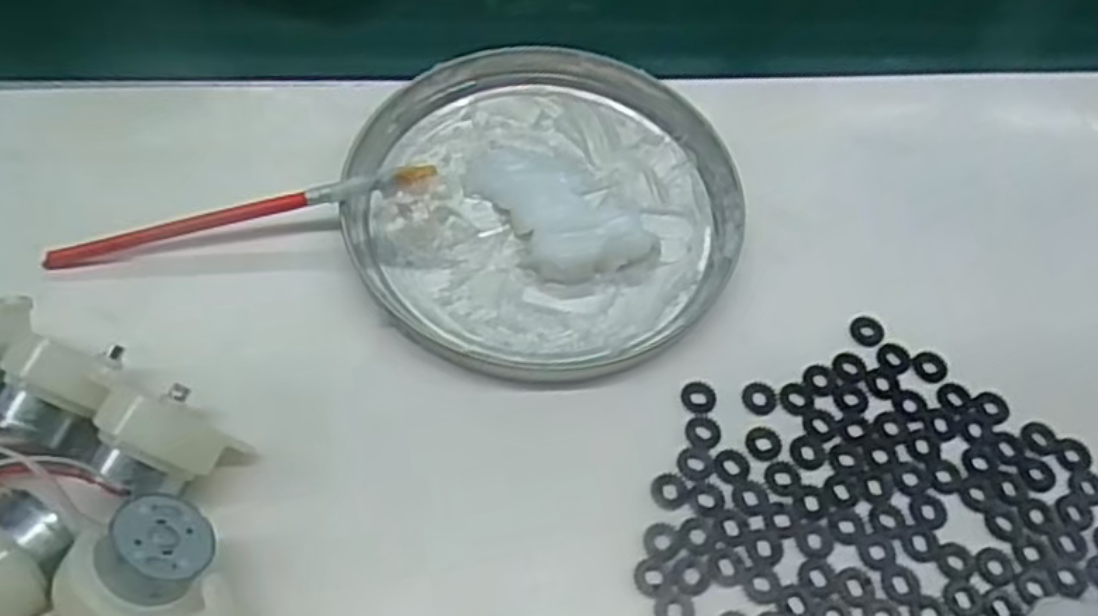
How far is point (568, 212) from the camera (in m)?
0.285
